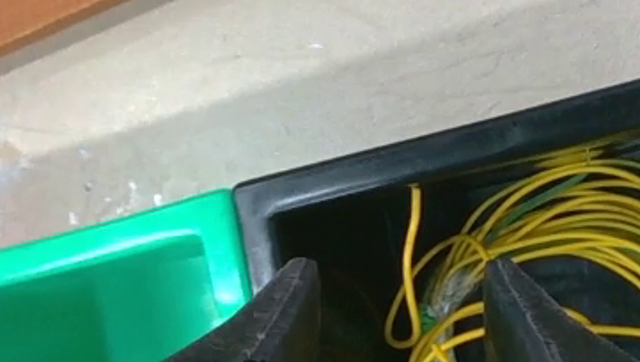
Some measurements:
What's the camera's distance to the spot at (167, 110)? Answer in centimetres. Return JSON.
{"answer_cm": 29.5}
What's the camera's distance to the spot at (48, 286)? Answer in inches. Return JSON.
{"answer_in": 10.5}
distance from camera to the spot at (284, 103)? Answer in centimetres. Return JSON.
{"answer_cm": 27.4}
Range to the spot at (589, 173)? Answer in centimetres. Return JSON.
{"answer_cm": 21.9}
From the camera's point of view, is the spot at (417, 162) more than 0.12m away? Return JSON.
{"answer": true}
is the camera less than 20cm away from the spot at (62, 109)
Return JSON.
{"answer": false}
